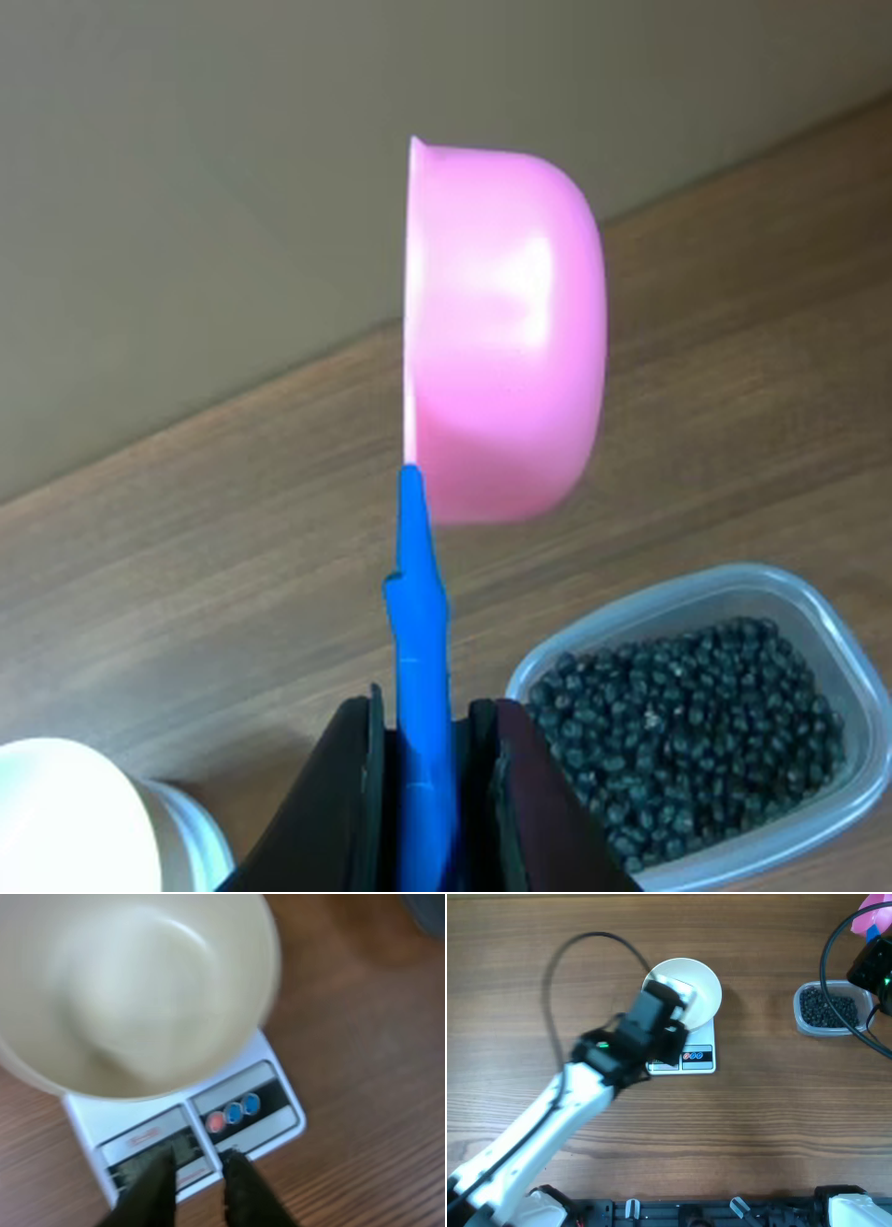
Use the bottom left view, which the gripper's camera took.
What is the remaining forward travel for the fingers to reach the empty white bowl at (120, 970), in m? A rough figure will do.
0.18 metres or so.
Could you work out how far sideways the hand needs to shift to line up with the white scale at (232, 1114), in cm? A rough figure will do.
Maybe 2 centimetres right.
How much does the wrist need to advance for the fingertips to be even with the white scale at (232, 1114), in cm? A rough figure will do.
About 14 centimetres.
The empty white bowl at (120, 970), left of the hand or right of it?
Left, judging by the image.
